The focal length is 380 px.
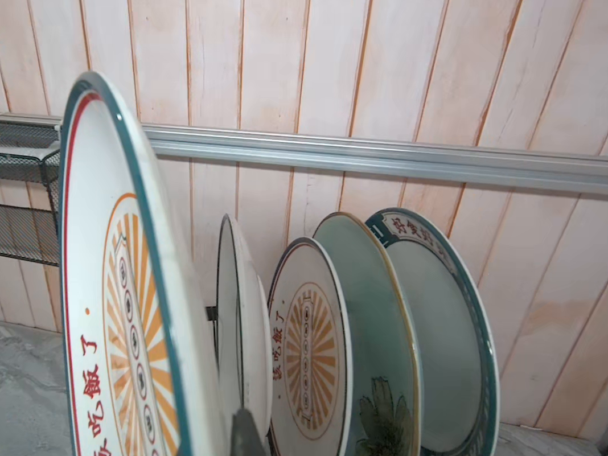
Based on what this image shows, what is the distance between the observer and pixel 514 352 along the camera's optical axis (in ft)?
2.062

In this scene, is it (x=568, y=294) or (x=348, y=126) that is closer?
(x=348, y=126)

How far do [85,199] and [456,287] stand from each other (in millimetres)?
236

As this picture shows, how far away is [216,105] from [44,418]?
498mm

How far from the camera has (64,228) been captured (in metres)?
0.184

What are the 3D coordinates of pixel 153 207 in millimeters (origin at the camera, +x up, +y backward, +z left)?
(3, -64, 27)

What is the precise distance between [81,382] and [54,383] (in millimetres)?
481

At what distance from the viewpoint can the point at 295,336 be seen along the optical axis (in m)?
0.352

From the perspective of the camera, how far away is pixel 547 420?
673 mm

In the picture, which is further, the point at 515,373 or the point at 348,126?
the point at 515,373

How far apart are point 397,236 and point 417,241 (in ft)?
0.089

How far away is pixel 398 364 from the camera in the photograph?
0.819ft

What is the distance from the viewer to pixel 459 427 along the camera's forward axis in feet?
0.904

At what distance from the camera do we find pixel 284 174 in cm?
52.2

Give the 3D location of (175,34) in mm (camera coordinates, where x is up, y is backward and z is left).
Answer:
(226, -445, 162)

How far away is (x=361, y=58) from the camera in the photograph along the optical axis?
1.510 feet

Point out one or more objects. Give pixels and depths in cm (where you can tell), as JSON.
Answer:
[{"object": "smaller sunburst plate", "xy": [308, 364], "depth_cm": 32.4}, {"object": "floral plate", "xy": [376, 352]}, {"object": "green-ringed plate", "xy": [243, 330], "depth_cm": 20.9}, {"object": "lettered plate", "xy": [447, 348], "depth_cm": 29.2}]

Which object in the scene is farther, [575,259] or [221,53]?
[575,259]
